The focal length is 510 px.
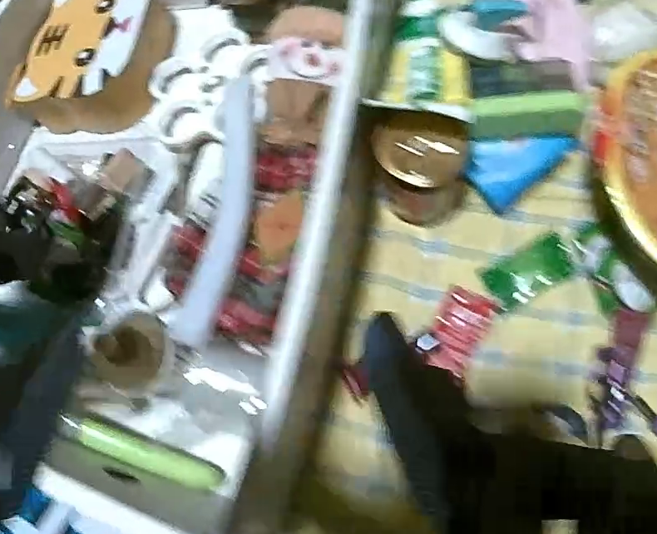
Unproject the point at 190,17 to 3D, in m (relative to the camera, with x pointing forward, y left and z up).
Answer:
(0.413, 0.119, 0.226)

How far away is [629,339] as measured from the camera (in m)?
0.265

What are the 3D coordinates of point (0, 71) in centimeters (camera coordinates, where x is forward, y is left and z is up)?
(34.4, 27.2, 16.0)

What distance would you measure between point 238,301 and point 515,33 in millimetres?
246

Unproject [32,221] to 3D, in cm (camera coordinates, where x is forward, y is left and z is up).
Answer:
(32.3, 21.1, 2.8)

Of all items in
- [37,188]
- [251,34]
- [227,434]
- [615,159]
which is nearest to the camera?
[615,159]

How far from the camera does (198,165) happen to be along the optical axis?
0.354 metres

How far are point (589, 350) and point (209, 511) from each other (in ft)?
0.736

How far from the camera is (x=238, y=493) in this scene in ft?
0.612

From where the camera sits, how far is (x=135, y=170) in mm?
340

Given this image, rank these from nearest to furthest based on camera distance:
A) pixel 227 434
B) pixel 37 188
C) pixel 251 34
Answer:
pixel 227 434, pixel 37 188, pixel 251 34

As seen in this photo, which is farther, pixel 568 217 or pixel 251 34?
pixel 251 34

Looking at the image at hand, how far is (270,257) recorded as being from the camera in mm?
293

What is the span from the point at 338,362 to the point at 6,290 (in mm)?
241

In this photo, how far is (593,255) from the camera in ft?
0.930

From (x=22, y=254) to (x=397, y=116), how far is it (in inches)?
8.11

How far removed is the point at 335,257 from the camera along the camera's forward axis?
0.255 m

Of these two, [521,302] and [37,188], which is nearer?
[521,302]

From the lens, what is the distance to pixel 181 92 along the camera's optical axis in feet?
1.236

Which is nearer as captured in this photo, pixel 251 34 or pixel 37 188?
pixel 37 188

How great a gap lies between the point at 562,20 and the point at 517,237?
157mm

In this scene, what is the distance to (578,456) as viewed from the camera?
0.080 meters

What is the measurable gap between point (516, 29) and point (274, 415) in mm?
280
